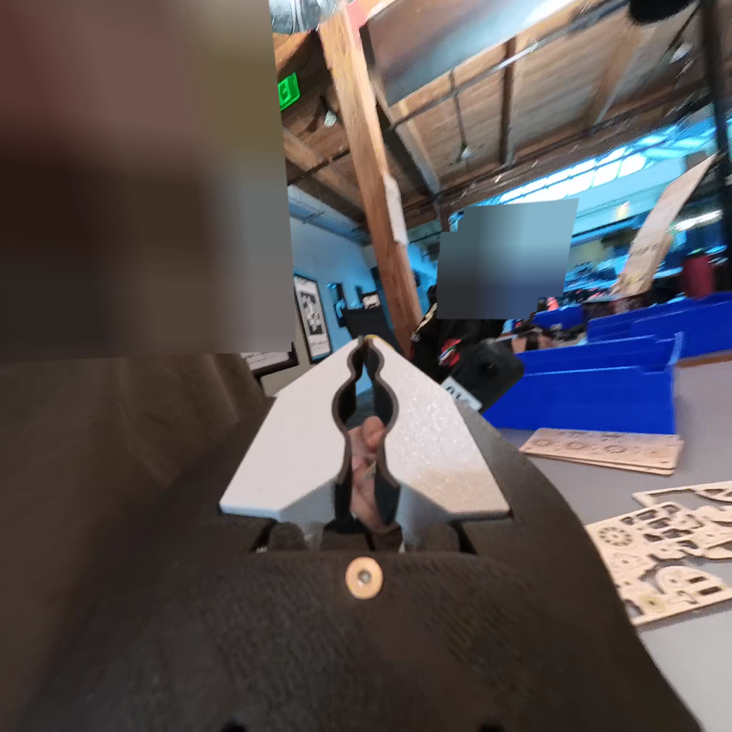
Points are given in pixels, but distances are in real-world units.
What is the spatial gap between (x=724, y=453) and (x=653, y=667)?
47.7 cm

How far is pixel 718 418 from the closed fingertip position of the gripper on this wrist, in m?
0.55

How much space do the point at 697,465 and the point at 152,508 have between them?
51.9 centimetres

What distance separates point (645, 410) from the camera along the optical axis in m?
0.41

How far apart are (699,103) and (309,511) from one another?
7307 millimetres

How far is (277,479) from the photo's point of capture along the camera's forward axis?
70 millimetres

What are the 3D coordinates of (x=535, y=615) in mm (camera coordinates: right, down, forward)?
(25, 37, 46)

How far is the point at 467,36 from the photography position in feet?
6.09

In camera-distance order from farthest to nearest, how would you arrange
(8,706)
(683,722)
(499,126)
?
(499,126) > (8,706) > (683,722)

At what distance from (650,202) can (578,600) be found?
282.67 inches

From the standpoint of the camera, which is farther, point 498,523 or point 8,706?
point 8,706

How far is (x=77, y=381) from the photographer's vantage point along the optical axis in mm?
177

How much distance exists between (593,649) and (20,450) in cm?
21.3

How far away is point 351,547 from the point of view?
0.971 ft

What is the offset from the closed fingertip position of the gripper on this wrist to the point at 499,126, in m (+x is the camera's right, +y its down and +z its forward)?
(1.960, -3.504, 4.365)

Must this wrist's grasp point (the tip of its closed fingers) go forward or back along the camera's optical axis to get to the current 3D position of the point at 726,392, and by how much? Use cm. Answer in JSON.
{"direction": "forward", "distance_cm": 32.9}

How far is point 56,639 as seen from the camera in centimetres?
12.1

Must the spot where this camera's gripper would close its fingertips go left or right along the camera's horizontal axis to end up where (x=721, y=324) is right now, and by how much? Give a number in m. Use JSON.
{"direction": "right", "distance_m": 0.745}

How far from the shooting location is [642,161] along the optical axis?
4.89m

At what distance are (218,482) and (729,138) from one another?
1899mm

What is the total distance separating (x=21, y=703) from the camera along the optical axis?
0.11 m

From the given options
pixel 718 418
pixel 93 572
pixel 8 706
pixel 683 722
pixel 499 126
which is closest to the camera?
pixel 683 722

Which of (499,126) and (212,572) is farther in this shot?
(499,126)

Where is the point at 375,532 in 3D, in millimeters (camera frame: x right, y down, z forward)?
(8, 137, 253)

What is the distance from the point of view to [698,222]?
4.23m

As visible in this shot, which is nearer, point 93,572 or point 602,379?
point 93,572

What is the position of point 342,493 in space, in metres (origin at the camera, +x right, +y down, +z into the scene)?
(-0.005, 0.030, 0.073)
